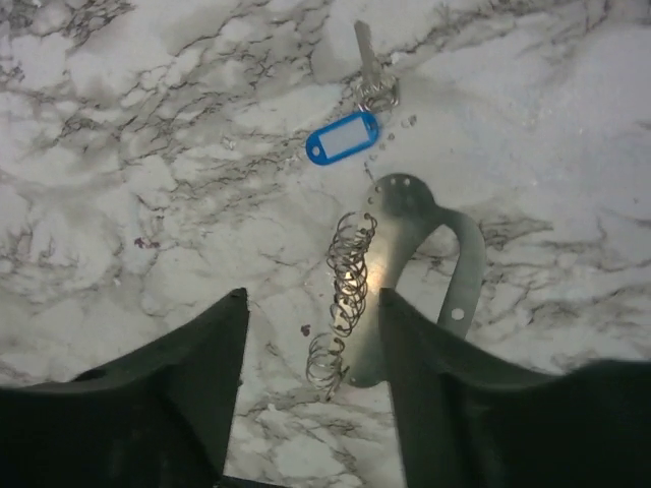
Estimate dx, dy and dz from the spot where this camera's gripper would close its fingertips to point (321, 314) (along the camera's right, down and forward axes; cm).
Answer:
(0.1, 2.8, 13.1)

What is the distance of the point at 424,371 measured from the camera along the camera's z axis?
0.079 meters

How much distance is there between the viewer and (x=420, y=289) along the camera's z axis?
25.4cm

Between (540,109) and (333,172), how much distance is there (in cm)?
12.2

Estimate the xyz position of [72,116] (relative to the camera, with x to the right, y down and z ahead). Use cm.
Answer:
(-20.2, -10.3, 31.1)

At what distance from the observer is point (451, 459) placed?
0.064m

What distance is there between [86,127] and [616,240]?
1.215ft

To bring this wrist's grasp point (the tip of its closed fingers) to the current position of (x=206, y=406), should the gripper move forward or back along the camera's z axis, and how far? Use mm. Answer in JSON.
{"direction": "back", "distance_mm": 50}

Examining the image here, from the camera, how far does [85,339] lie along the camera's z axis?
1.189ft

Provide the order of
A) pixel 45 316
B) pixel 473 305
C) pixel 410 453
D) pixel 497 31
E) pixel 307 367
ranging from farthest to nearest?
pixel 45 316 → pixel 307 367 → pixel 473 305 → pixel 497 31 → pixel 410 453

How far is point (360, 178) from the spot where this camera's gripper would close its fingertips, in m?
0.122

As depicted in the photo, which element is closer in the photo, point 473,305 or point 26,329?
point 473,305

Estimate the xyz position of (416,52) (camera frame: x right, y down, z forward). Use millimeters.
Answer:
(50, -111, 225)

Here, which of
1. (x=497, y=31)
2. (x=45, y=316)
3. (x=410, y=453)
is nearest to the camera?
(x=410, y=453)

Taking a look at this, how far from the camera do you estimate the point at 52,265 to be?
0.356 metres

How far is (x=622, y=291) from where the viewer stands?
218mm

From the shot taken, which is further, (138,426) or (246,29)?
(246,29)

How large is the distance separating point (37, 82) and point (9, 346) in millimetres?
264

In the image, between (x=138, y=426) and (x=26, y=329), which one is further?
(x=26, y=329)

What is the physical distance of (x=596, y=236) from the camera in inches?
8.51

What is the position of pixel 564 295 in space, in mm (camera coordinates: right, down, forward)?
(136, 28, 228)

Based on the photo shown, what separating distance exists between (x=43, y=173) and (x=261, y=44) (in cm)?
22.7

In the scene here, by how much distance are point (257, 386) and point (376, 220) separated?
0.164 m

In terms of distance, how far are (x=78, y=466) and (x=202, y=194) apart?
250 mm

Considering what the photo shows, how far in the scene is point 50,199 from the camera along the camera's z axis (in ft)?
1.110

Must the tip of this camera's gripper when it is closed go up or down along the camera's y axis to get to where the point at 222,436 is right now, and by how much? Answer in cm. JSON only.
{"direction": "down", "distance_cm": 3.4}

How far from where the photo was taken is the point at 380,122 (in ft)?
0.783
